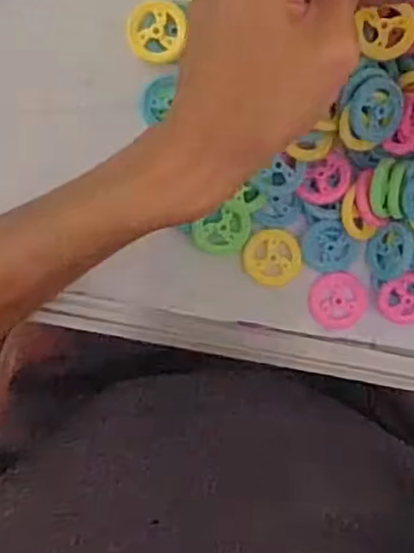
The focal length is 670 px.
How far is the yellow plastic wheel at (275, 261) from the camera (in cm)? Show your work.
Edges: (241, 258), (301, 258)
Real span ≈ 3.1 cm
Apparent span = 301 - 241 = 60 px
Depth = focal length · real span / apparent span = 670 · 3.1 / 60 = 34.6 cm
